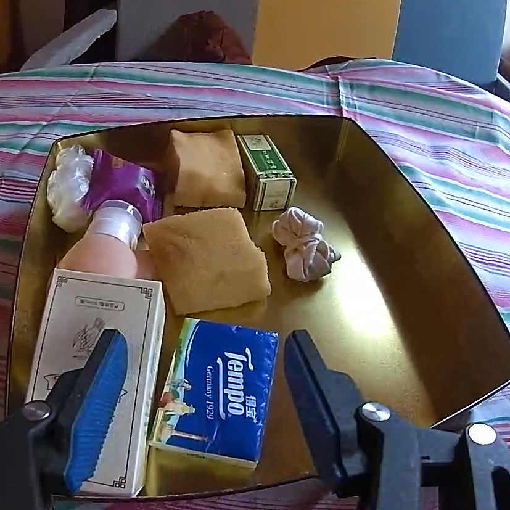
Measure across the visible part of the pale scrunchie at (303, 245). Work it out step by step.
Real span ≈ 5.4 cm
Edges: (284, 212), (320, 278)
Apparent span = sqrt((320 - 284)^2 + (278 - 212)^2) = 75 px
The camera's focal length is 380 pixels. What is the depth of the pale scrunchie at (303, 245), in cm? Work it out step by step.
Distance = focal length * real span / apparent span = 380 * 5.4 / 75 = 27.4 cm
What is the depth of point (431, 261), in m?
0.244
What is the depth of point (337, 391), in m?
0.085
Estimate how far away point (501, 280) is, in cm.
27.1
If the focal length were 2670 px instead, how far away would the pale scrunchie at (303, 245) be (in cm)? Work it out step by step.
Distance = focal length * real span / apparent span = 2670 * 5.4 / 75 = 192.2 cm
